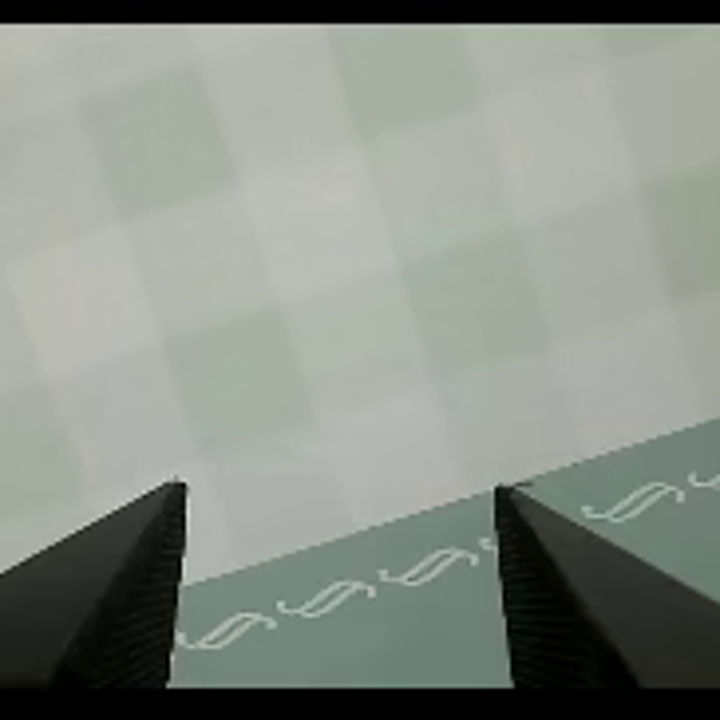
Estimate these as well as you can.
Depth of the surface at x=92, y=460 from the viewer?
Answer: 30.4 cm
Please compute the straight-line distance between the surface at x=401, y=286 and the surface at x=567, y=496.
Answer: 8.6 cm
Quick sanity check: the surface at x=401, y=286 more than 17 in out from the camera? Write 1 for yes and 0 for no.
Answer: 0
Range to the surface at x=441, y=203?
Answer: 29.4 cm
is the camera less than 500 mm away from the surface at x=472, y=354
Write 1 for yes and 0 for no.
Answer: 1
